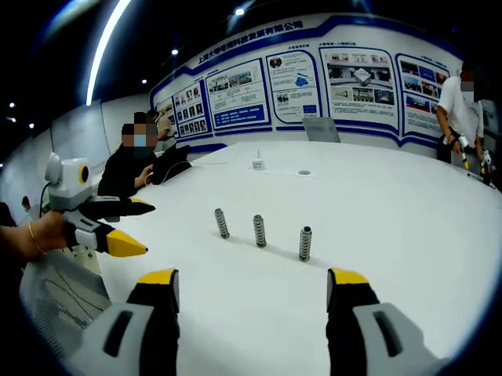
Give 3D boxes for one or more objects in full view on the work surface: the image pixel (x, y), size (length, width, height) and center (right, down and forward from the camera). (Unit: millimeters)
1. metal spring: [305, 240]; [15, 11, 55]; [74, 80, 209] mm

